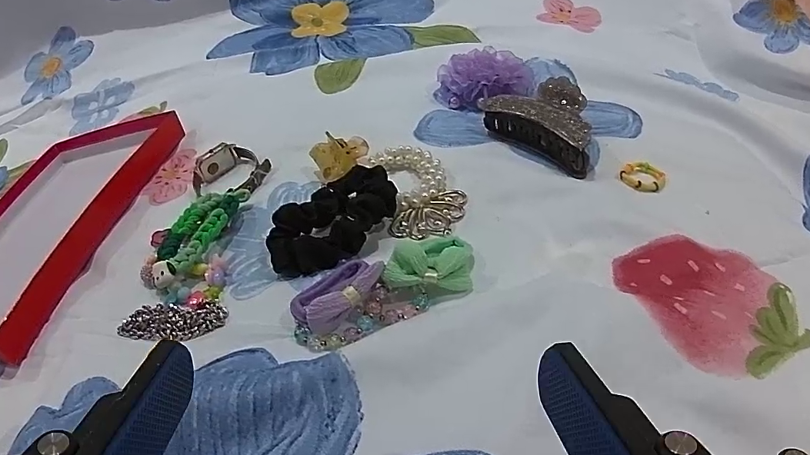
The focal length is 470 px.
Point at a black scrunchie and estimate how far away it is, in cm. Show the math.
Pixel: (330, 219)
Edge pixels: (269, 259), (396, 187)
Size in pixels = √((396 − 269)² + (259 − 187)²) = 146 px
Physical size ≈ 8.7 cm
Depth = focal length × physical size ÷ size in pixels = 470 × 8.7 ÷ 146 = 28.0 cm
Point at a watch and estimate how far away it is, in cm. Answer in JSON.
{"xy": [230, 163], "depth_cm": 38.6}
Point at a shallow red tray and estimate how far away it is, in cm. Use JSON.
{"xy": [68, 237], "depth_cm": 30.1}
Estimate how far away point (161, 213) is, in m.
0.354
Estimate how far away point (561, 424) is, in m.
0.097
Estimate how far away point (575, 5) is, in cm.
51.0
